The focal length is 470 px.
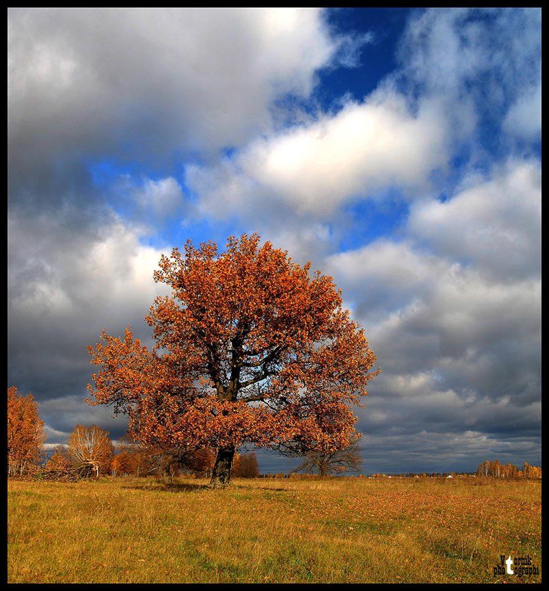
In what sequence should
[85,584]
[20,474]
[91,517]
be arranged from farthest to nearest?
1. [20,474]
2. [91,517]
3. [85,584]

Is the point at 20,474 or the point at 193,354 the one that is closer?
the point at 193,354

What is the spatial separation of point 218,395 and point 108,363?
23.6ft

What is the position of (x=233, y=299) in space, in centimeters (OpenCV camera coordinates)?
(-248, 26, 2852)

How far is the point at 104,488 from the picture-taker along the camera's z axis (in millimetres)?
28859

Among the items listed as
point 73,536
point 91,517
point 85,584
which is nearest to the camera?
point 85,584

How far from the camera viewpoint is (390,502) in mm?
26438

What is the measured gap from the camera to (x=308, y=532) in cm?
1577

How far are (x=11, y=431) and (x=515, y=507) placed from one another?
70592mm

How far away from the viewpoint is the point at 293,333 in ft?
96.8

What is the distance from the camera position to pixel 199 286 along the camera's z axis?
2908 centimetres

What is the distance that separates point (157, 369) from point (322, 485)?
839 inches

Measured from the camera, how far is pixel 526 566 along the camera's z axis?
1282 centimetres

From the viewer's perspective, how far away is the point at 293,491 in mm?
32844

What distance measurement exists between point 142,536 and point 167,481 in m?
27.2

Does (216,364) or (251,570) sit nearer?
(251,570)

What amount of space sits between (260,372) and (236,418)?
551 centimetres

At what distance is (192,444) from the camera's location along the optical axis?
88.2 ft

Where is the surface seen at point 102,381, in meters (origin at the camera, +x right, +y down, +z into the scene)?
(-10.40, 5.17, 28.53)

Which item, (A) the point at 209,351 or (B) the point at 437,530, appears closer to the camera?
(B) the point at 437,530

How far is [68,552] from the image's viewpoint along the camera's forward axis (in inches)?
455

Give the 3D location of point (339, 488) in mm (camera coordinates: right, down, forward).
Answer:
(5368, 15833, 38844)

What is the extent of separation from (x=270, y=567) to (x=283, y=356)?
18889 mm
